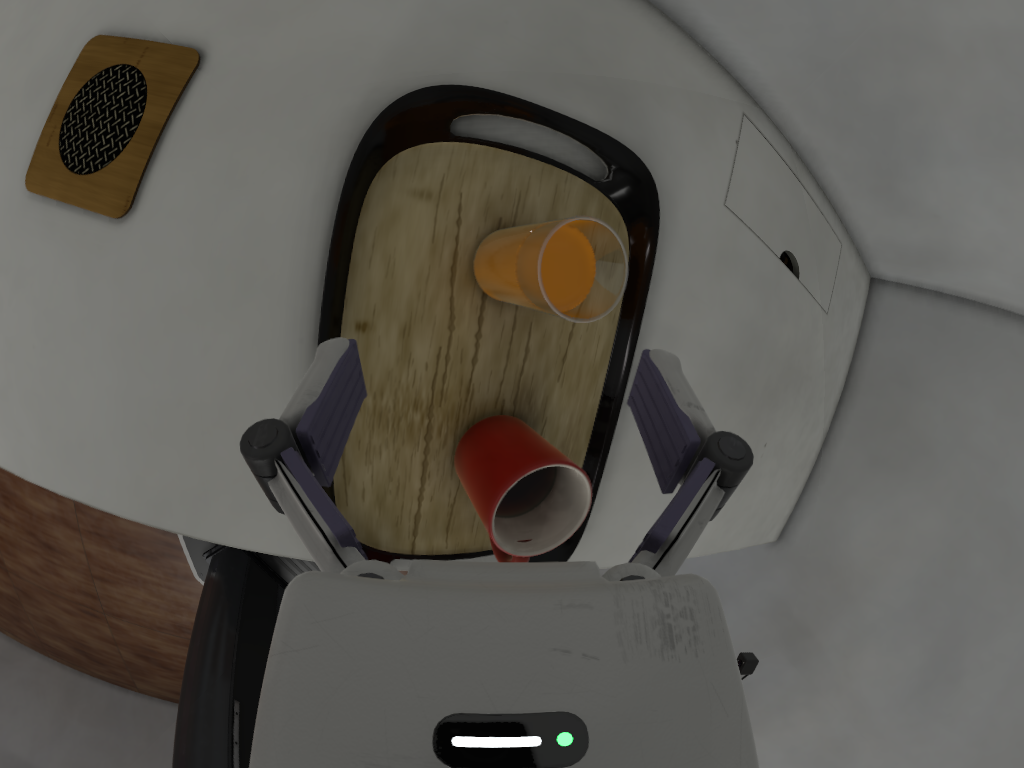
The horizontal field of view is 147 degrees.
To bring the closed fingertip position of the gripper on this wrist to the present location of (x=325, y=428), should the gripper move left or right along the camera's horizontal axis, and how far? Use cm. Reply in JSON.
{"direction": "left", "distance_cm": 4.8}

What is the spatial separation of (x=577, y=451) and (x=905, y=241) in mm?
711

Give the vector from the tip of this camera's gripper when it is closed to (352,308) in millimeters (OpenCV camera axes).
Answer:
(-110, -49, 129)

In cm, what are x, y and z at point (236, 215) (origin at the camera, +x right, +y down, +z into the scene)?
(-19.3, -11.8, 21.4)

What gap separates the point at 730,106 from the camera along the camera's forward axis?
34.7 cm

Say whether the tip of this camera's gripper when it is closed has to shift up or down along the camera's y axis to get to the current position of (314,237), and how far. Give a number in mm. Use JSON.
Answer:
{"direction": "up", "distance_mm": 98}

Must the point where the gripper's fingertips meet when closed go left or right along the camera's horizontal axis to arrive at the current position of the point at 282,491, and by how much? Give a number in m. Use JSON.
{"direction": "left", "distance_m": 0.052}

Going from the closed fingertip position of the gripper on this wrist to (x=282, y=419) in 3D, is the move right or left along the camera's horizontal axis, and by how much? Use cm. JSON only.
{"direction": "left", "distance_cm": 5.7}

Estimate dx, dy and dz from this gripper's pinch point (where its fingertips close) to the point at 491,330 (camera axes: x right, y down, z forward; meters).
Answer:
(-0.012, -0.038, 0.177)

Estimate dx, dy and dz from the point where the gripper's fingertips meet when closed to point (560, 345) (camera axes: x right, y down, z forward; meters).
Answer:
(0.046, -0.029, 0.206)

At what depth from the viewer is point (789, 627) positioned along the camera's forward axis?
24.52 inches

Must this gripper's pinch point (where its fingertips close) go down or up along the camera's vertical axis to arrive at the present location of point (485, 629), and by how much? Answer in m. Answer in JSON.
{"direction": "down", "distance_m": 0.038}

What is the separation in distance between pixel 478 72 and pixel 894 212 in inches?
25.75

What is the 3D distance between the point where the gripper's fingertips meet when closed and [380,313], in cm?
17.2

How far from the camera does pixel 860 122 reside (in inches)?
10.83

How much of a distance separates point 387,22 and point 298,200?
16.1 cm

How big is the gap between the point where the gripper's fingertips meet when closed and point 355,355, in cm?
4.9

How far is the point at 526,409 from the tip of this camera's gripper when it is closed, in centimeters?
21.3

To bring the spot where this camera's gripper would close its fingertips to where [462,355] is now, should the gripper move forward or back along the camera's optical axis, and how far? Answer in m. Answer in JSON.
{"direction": "forward", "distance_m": 0.173}

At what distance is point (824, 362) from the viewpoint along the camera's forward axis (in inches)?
23.09
